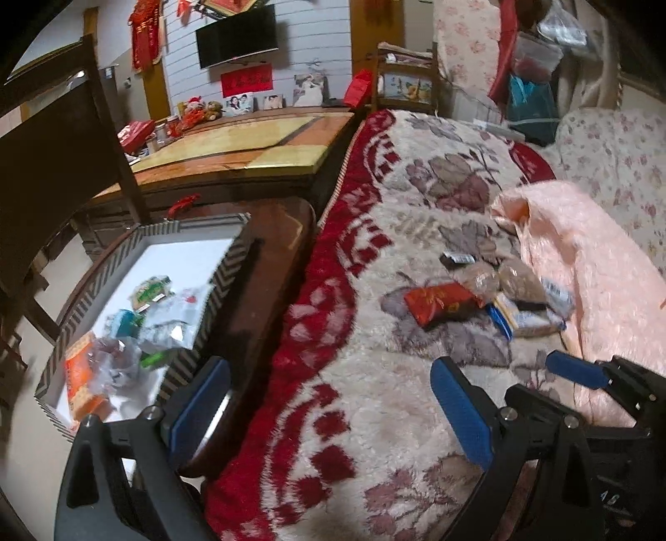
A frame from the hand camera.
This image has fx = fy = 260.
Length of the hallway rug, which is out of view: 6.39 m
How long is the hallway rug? 6.39 m
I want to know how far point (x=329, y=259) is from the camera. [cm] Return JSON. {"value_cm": 32.3}
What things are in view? A floral blanket, assorted packets, a striped-edged tray, wooden furniture, a pink quilted cloth, a wall-mounted screen, red decorations and black gripper parts with blue pads.
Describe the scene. This is a cluttered home interior with a floral blanket spread over a long piece of furniture and several small packets lying on it. To the left, a striped-edged tray holding more packets sits on a dark wooden surface. Black gripper parts with blue pads reach in from the bottom, and a screen hangs on a white wall at the back.
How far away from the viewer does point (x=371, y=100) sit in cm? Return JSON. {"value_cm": 122.6}
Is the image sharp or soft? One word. Soft
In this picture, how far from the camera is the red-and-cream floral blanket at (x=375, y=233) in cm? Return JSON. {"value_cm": 34.4}
